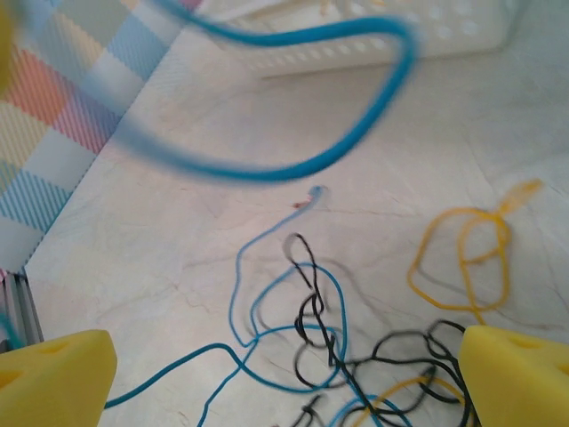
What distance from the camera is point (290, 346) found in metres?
0.199

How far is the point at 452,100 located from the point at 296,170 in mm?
113

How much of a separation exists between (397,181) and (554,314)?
9.9 centimetres

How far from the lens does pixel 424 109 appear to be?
216 mm

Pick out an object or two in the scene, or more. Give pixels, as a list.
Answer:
- black cord (313, 311)

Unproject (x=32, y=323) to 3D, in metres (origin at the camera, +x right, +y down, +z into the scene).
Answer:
(-0.320, 0.140, 0.447)

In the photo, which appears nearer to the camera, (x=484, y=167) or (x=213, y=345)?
(x=484, y=167)

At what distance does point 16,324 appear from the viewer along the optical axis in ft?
1.568

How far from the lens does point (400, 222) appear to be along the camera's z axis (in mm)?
192

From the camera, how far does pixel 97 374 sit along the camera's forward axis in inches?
3.43

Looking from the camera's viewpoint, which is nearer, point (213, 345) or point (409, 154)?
point (409, 154)

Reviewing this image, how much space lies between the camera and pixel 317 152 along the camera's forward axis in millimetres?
259

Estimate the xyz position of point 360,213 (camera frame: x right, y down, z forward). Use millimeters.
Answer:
(48, 0, 210)

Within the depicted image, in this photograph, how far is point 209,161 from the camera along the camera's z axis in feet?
1.165

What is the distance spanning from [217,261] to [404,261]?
0.148 meters

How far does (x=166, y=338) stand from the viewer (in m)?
0.269

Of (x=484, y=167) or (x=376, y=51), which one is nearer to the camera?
(x=484, y=167)

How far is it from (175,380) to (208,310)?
0.168 ft
